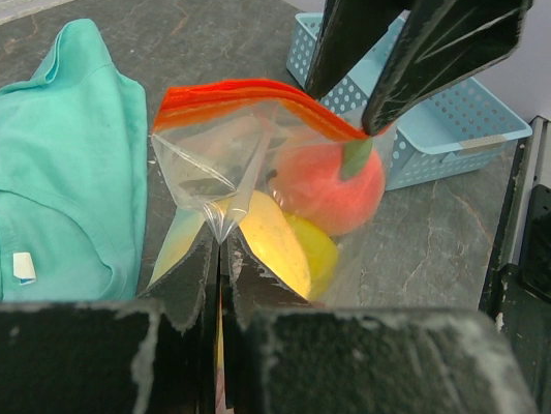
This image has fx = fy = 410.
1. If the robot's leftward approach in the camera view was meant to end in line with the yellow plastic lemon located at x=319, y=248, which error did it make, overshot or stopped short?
Overshot
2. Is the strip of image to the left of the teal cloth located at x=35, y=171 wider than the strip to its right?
No
